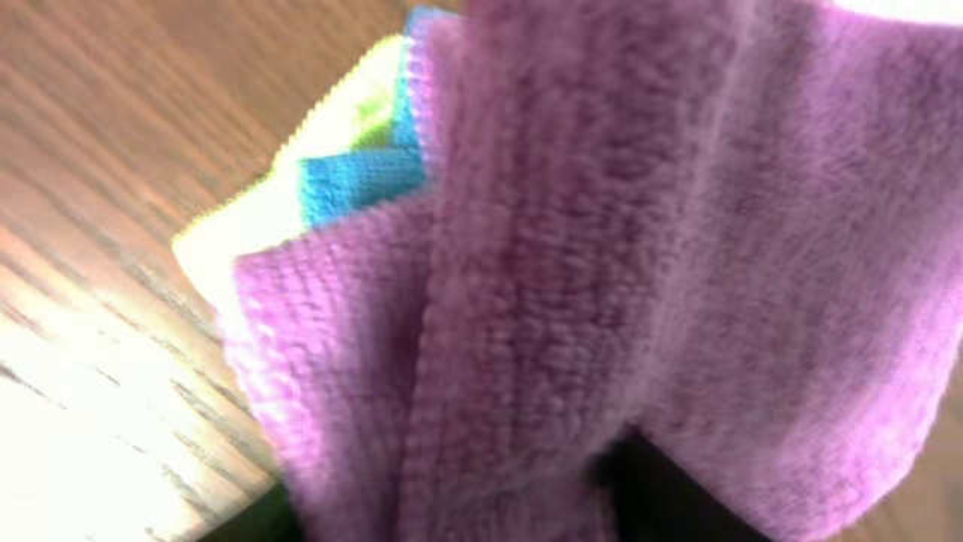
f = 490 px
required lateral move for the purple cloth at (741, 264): Right
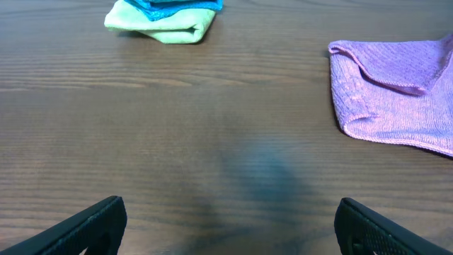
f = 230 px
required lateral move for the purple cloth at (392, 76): Right
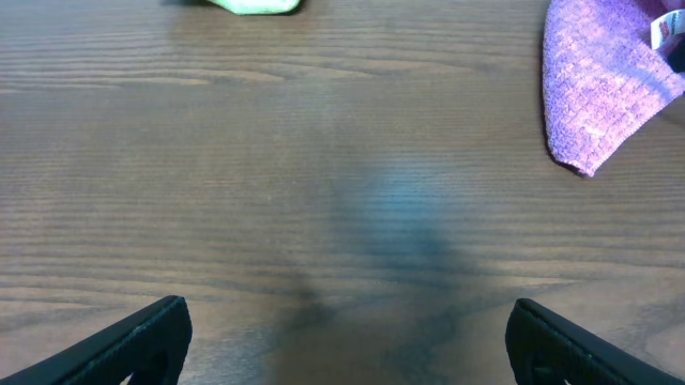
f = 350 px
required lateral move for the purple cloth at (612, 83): Right
